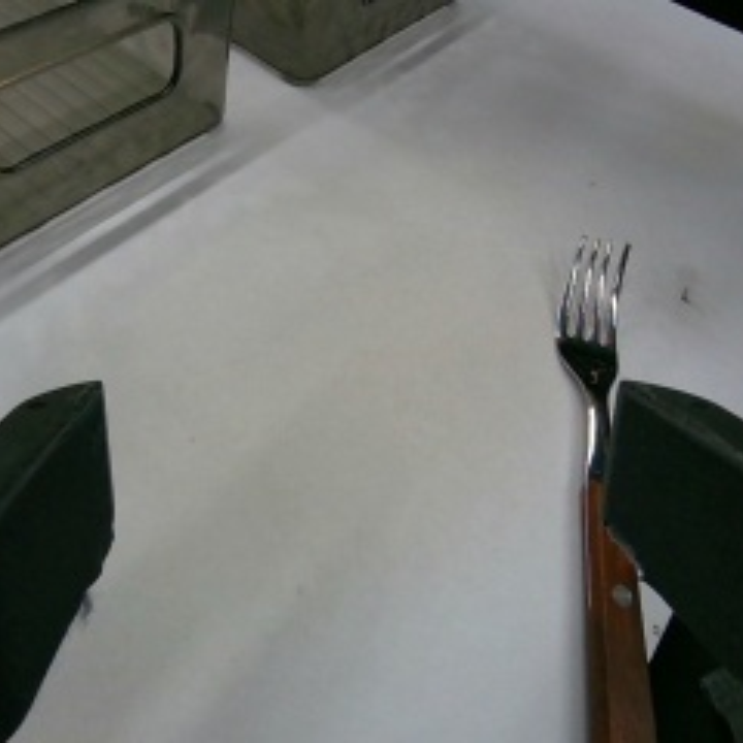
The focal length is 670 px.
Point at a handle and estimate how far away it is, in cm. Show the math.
Pixel: (614, 617)
Edges: (585, 612), (637, 610)
Apparent size = √((637 − 585)² + (612 − 610)²) = 52 px
True size ≈ 1.4 cm
Distance = focal length × true size ÷ apparent size = 670 × 1.4 ÷ 52 = 18.0 cm
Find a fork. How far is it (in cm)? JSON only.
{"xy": [586, 311], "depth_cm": 27.0}
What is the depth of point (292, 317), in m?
0.245
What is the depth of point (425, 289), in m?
0.263
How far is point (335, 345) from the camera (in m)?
0.240
